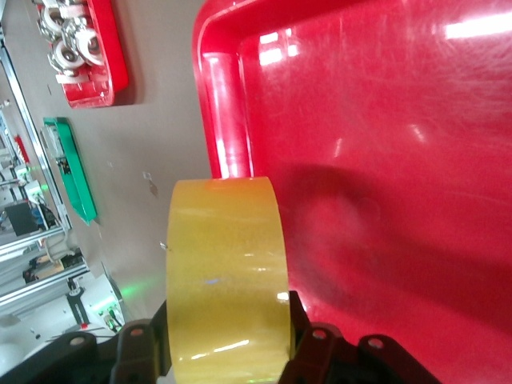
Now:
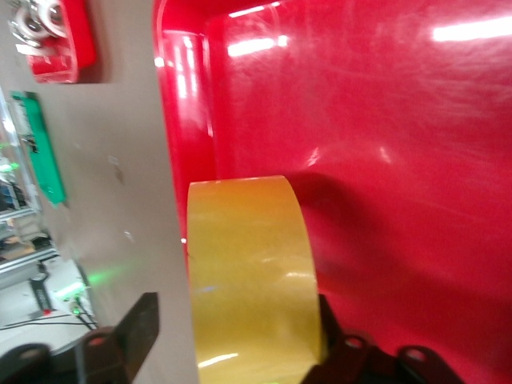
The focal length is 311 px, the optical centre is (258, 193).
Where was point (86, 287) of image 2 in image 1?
[119, 300]
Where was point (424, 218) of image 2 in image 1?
[467, 210]
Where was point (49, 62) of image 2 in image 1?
[82, 88]
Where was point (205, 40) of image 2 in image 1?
[240, 59]
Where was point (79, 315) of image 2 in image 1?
[114, 328]
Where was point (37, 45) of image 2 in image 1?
[72, 74]
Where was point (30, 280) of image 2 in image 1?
[67, 296]
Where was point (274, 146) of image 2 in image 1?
[312, 152]
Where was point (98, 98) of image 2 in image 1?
[131, 118]
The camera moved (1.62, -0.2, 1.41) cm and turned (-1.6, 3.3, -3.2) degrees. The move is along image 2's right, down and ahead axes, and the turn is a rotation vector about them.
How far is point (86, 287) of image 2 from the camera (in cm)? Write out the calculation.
Same point in image 1: (119, 300)
Lens distortion: small
With the camera's turn undone = (119, 300) rotated by (1.6, -3.3, 3.2) degrees = (93, 285)
Shift in x = 93 - 86 = 7 px, too small to triangulate
Depth ≈ 108.5 cm
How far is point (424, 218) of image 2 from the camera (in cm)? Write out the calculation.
Same point in image 1: (467, 210)
Lens distortion: small
With the camera's turn undone = (467, 210) rotated by (1.6, -3.3, 3.2) degrees = (441, 212)
Shift in x = 441 - 424 = 17 px
Pixels from centre = 441 - 258 = 183 px
Depth = (focal length × move right - pixels from centre × move ahead) / shift = (311 × 1.62 - 183 × 1.41) / 17 = (503.82 - 258.03) / 17 = 245.79 / 17 = 14.5 cm
